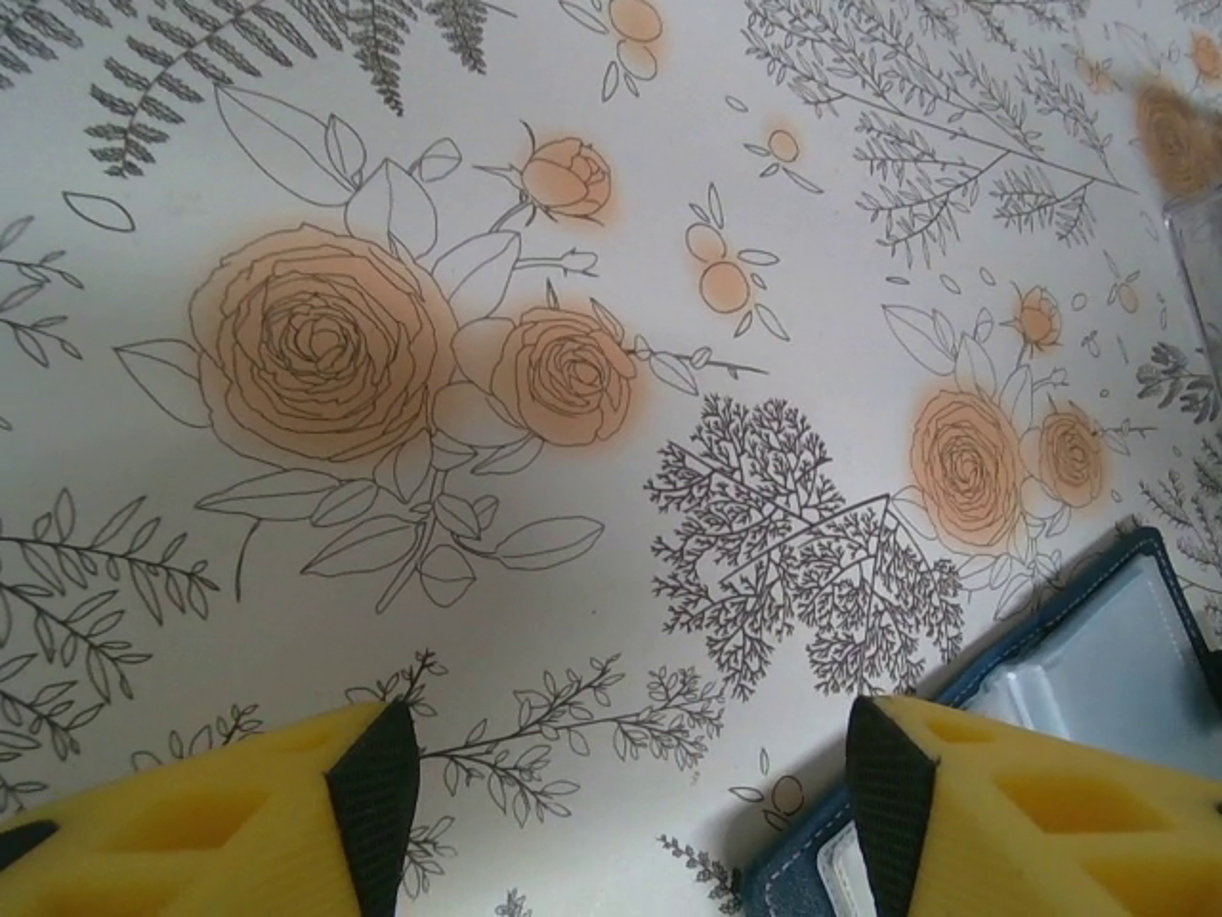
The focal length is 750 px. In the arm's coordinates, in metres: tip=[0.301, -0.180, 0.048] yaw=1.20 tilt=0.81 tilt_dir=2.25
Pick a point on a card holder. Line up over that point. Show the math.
Card holder: pixel (1114, 669)
Going straight down, the gripper lands at: (534, 709)
Error right in the picture ≈ 0.155 m
Error up in the picture ≈ 0.000 m
Picture right, in the arm's axes = (cos(yaw), sin(yaw)) = (cos(1.20), sin(1.20)) = (0.362, 0.932)
Picture up, in the arm's axes = (-sin(yaw), cos(yaw)) = (-0.932, 0.362)
Move = error right × picture right + error up × picture up = 0.155 × (0.362, 0.932) + 0.000 × (-0.932, 0.362) = (0.056, 0.144) m
Target = tip + move = (0.301, -0.180) + (0.056, 0.144) = (0.357, -0.036) m
Length of the move = √(0.056² + 0.144²) = 0.155 m
Lined up before the move (within 0.02 m)? 0.155 ≥ 0.02, so no
